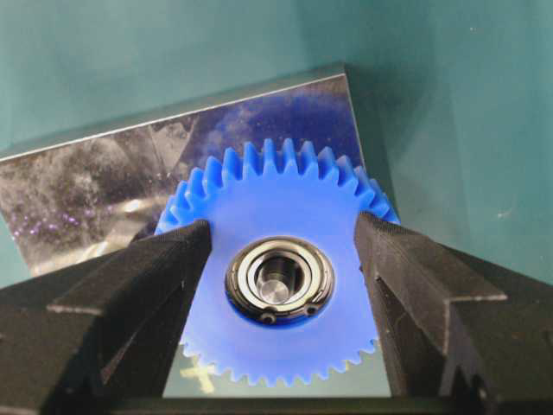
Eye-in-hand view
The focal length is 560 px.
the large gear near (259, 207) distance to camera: 0.160 m
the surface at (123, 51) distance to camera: 0.224 m
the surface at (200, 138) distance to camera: 0.211 m
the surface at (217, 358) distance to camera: 0.185 m
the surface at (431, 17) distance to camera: 0.210 m
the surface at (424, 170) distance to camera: 0.237 m
